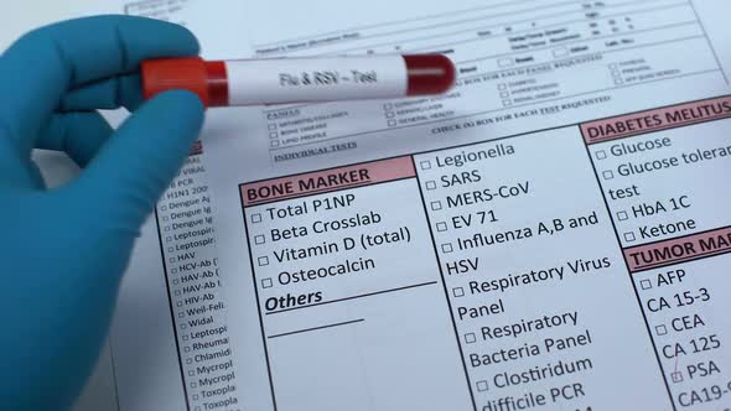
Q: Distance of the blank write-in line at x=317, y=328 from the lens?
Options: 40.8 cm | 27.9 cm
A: 27.9 cm
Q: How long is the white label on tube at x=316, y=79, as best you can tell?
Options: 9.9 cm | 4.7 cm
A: 4.7 cm
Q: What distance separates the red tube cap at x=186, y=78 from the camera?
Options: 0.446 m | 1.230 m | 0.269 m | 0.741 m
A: 0.269 m
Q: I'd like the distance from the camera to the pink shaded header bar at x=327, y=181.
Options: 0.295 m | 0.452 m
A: 0.295 m
